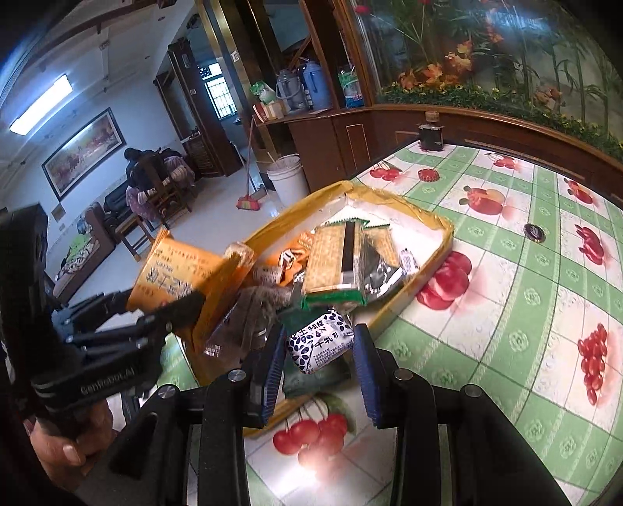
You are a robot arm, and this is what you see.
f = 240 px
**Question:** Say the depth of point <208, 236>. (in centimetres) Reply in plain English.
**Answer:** From the viewpoint of this photo, point <208, 236> is 210.6cm away.

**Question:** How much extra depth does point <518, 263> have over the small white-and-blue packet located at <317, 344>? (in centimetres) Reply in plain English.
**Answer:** Relative to the camera, point <518, 263> is deeper than the small white-and-blue packet located at <317, 344> by 8.5cm.

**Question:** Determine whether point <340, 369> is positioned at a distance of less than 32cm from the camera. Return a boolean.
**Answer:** true

